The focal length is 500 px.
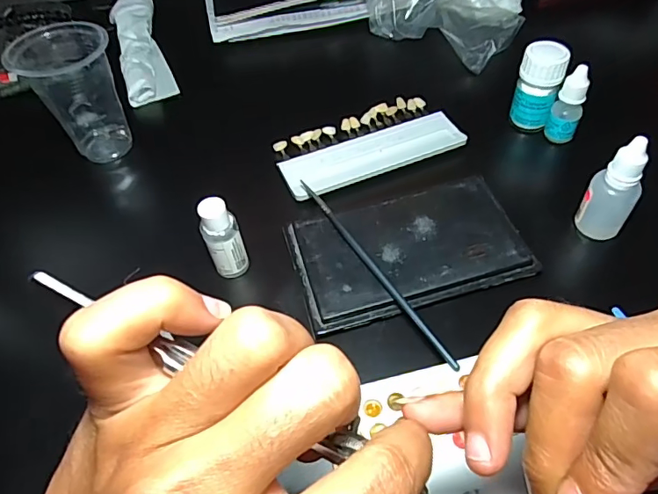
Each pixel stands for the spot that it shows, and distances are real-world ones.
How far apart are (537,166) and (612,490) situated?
13.74 inches

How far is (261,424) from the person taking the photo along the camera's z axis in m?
0.123

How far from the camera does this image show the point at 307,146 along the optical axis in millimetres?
420

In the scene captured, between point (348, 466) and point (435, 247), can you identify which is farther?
point (435, 247)

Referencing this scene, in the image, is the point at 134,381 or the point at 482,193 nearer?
the point at 134,381

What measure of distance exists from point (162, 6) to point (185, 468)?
21.64 inches

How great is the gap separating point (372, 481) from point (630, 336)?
84 mm

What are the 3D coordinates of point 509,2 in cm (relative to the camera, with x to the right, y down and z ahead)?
(18.4, -24.8, 49.6)

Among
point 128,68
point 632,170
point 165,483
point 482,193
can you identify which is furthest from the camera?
point 128,68

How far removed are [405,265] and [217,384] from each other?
216 mm

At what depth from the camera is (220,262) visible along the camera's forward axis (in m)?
0.330

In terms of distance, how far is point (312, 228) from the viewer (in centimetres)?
35.0

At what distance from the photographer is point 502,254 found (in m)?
0.322

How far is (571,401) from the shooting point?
13.7cm

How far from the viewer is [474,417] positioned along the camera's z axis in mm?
147

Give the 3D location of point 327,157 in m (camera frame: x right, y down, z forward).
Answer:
(-0.001, -0.072, 0.401)

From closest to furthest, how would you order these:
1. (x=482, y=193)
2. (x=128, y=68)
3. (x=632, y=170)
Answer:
1. (x=632, y=170)
2. (x=482, y=193)
3. (x=128, y=68)

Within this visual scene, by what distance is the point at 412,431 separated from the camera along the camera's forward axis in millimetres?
151

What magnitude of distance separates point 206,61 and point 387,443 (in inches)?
19.43

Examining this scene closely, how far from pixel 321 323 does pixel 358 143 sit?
170 mm

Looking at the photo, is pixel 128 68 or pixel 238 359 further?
pixel 128 68

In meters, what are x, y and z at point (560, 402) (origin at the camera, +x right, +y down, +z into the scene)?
(0.066, 0.044, 0.138)

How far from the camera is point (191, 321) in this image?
5.42 inches
